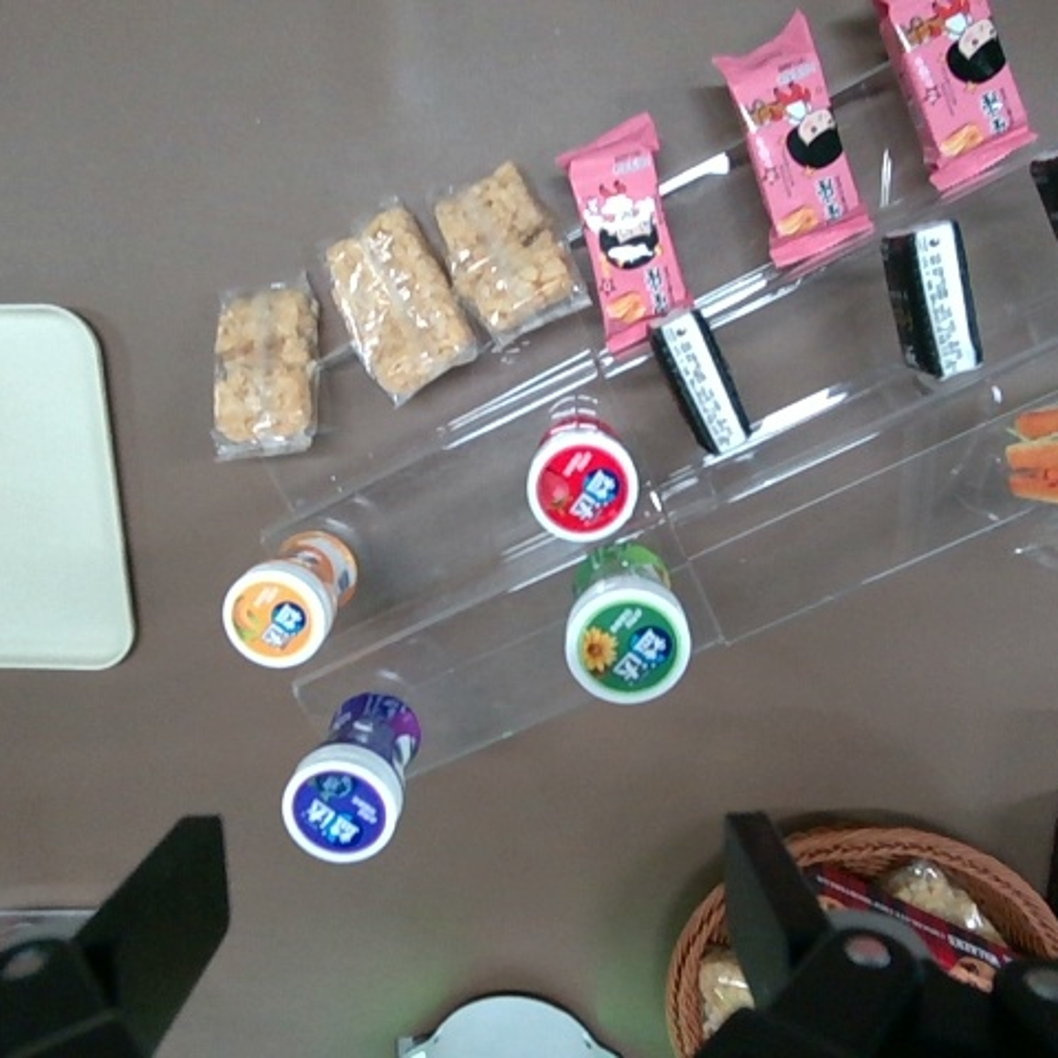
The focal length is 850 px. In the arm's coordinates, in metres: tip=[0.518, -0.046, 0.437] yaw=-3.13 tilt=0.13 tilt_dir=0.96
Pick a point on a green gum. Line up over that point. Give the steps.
Green gum: at (627, 635)
Where the gripper would land: (561, 508)
Gap right in the image ≈ 0.031 m
Gap up in the image ≈ -0.044 m
Image right, in the arm's axes = (cos(yaw), sin(yaw)) = (cos(-3.13), sin(-3.13)) = (-1.000, -0.012)
Image up, in the arm's axes = (-sin(yaw), cos(yaw)) = (0.012, -1.000)
Move = gap right · image right + gap up · image up = 0.031 · (-1.000, -0.012) + (-0.044) · (0.012, -1.000) = (-0.032, 0.044) m
Target = tip + move = (0.518, -0.046) + (-0.032, 0.044) = (0.486, -0.002) m
Distance to move = √((-0.032)² + 0.044²) = 0.054 m
Already lined up (within 0.02 m)? 0.054 ≥ 0.02, so no
